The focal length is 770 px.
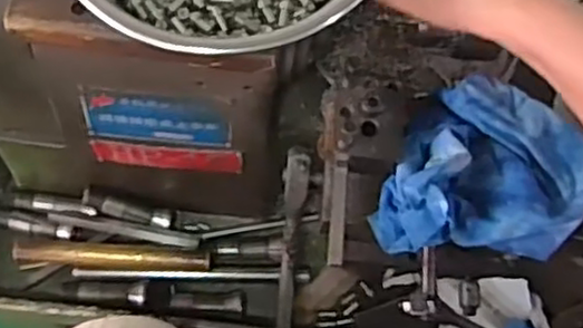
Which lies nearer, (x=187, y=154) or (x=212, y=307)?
(x=187, y=154)

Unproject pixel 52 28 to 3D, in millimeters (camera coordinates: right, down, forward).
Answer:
(-131, -74, 407)

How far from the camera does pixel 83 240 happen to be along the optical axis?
64.7 centimetres

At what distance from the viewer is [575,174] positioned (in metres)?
0.45

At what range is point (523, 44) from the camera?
0.38 meters

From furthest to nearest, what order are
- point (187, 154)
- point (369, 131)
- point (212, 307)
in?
point (212, 307) → point (187, 154) → point (369, 131)

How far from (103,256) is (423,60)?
11.85 inches

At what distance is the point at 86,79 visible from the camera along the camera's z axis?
47.2cm

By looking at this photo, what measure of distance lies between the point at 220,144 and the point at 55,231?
0.20 meters

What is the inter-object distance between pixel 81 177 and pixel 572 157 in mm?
389

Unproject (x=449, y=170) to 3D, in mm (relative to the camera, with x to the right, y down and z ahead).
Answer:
(83, 3, 416)

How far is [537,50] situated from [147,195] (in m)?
0.36

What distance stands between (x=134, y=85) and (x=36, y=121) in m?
0.11

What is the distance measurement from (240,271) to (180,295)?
5.4 centimetres

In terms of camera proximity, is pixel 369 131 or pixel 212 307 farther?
pixel 212 307

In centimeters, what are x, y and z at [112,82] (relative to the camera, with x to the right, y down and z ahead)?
(-11.3, -5.2, 47.3)

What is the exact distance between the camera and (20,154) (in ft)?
2.04

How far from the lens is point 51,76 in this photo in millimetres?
471

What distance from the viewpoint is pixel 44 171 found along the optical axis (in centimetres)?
64.4

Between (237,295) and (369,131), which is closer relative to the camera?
(369,131)

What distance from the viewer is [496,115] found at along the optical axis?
445 mm

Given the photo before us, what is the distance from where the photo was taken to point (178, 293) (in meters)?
0.64

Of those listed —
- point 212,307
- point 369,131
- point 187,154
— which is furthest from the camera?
point 212,307
